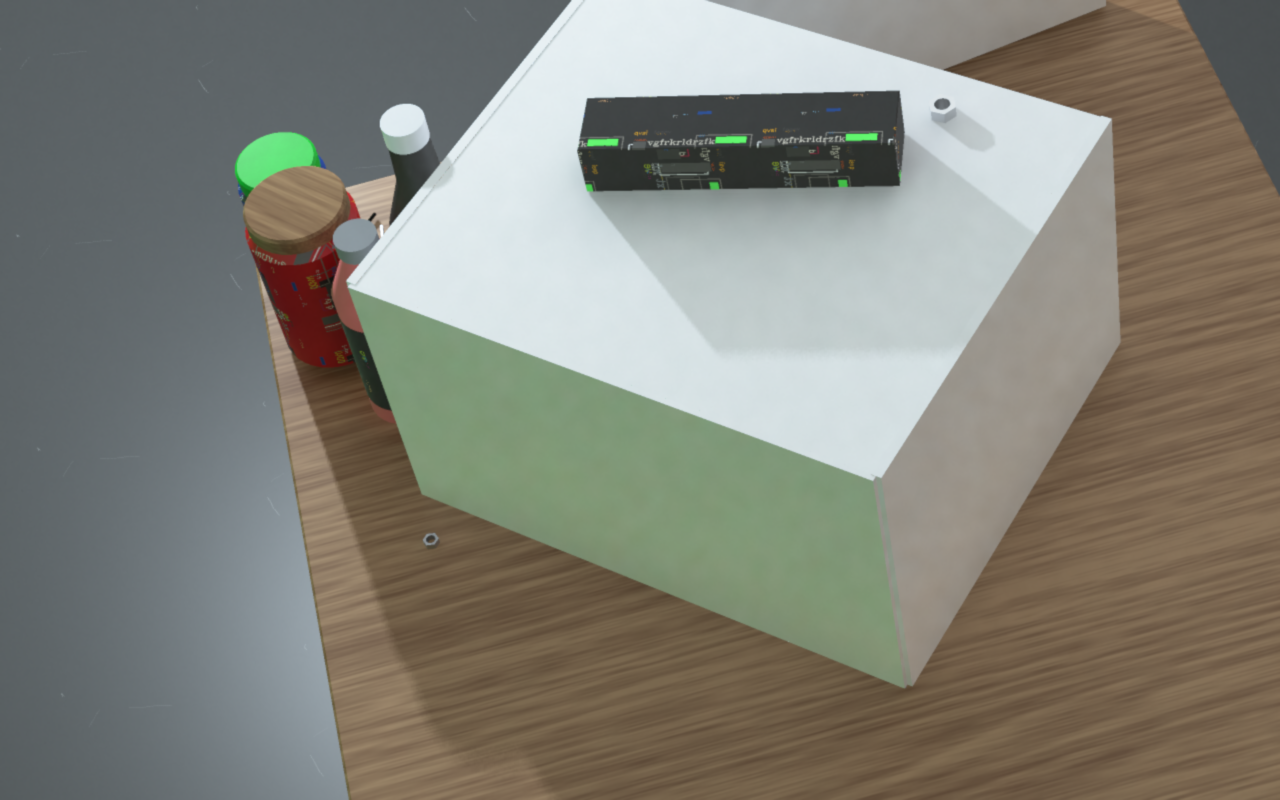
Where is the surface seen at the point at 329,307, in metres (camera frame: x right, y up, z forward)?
(-0.219, 0.065, 1.981)

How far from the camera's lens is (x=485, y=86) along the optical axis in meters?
3.18

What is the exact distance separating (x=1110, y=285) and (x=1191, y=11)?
4.213ft

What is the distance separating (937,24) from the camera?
2091mm

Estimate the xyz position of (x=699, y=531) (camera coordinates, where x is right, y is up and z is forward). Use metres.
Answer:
(0.038, -0.083, 1.777)

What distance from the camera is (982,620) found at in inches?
71.31

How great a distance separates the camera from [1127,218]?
2008 millimetres

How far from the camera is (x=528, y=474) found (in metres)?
1.84

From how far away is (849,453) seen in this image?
1.64 metres

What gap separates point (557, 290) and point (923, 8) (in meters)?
0.47

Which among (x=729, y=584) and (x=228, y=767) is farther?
(x=228, y=767)

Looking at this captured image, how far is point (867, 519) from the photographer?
165.6cm

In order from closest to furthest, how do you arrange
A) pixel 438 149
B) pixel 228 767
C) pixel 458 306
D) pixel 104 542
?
pixel 458 306 < pixel 228 767 < pixel 104 542 < pixel 438 149

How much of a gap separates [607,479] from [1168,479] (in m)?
0.38

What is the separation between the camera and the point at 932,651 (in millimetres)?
1800

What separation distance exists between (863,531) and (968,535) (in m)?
0.14

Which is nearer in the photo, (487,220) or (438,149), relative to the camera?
(487,220)
